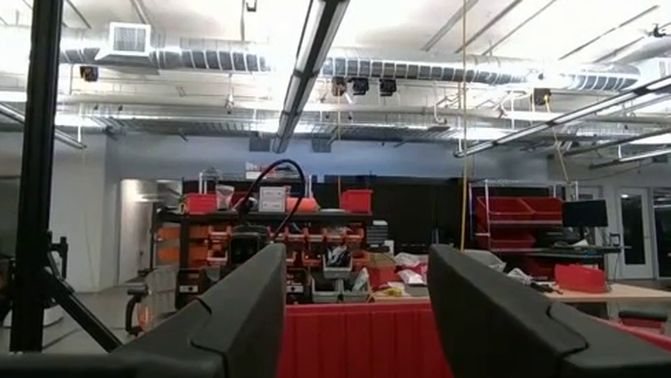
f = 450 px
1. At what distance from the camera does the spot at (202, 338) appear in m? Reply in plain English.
The spot at (202, 338) lies at roughly 0.06 metres from the camera.
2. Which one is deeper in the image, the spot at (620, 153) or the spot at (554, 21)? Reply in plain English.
Of the two, the spot at (554, 21) and the spot at (620, 153), the farther is the spot at (620, 153).
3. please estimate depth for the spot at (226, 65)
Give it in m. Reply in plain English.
The spot at (226, 65) sits 4.15 metres from the camera.
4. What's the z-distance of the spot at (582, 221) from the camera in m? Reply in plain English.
The spot at (582, 221) is at a depth of 4.53 metres.
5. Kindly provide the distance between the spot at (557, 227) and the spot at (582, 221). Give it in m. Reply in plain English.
The direct distance between the spot at (557, 227) and the spot at (582, 221) works out to 0.29 metres.
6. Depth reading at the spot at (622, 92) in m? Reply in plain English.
The camera sees the spot at (622, 92) at a depth of 4.73 metres.
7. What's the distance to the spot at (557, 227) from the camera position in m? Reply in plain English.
Looking through the camera, the spot at (557, 227) is about 4.78 metres away.
